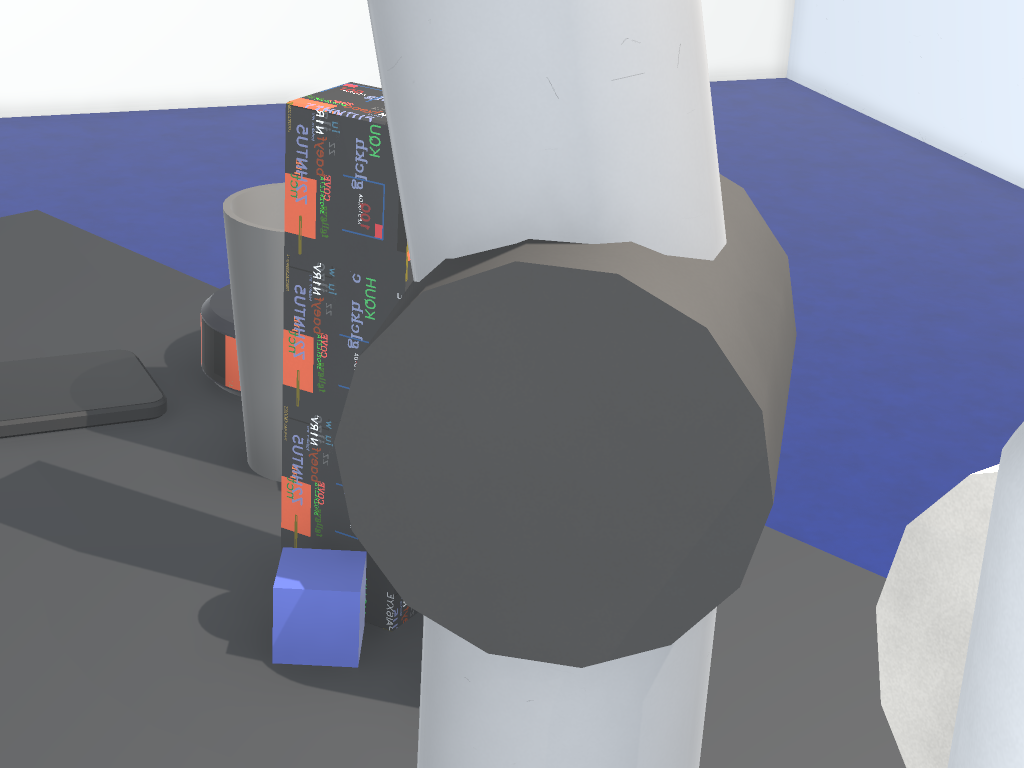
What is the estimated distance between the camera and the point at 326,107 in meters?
0.638

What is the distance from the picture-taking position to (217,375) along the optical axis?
882 mm

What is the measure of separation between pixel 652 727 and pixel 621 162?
135 mm

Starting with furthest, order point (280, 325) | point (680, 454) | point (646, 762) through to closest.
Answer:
point (280, 325) → point (646, 762) → point (680, 454)

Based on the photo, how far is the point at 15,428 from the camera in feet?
2.708

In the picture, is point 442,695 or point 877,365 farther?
point 877,365

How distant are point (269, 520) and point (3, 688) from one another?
15.2cm

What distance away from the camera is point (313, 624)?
66.3 centimetres

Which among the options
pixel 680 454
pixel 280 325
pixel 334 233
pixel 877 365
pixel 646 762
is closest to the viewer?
pixel 680 454

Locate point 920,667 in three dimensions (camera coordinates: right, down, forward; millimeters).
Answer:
(96, 66, 449)

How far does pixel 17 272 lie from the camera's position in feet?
3.337

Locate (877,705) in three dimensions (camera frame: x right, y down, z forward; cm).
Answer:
(12.7, 11.2, 66.6)

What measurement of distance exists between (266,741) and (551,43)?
12.60 inches

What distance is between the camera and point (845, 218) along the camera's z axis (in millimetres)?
3576

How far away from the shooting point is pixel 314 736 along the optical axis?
629 mm

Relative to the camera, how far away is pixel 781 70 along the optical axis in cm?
458.5

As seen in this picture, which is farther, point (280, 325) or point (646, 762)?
point (280, 325)

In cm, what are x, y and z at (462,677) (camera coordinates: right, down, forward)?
(-1.1, 6.7, 44.1)

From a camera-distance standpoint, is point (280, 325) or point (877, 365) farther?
point (877, 365)

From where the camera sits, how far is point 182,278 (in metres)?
1.023

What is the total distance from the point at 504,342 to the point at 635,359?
2.7 cm

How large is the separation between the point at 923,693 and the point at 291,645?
0.278m

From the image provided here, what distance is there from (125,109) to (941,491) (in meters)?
2.137
